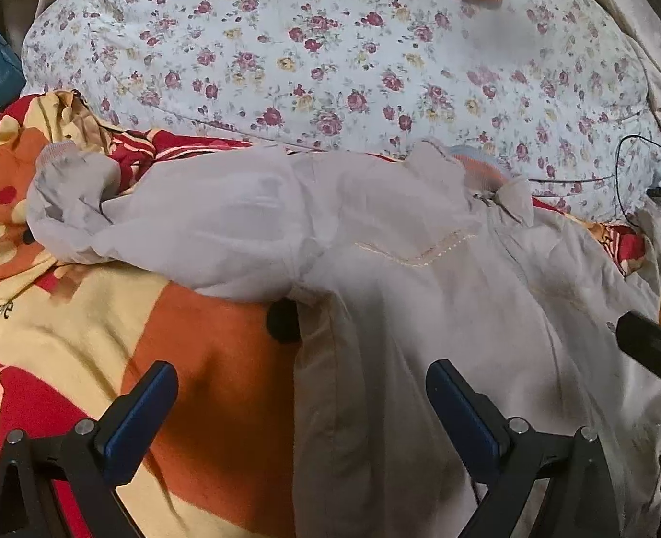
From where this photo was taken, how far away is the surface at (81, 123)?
0.276 metres
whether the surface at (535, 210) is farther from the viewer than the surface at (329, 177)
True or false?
true
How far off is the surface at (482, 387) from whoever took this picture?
0.134 metres
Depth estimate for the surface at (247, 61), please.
0.316 metres
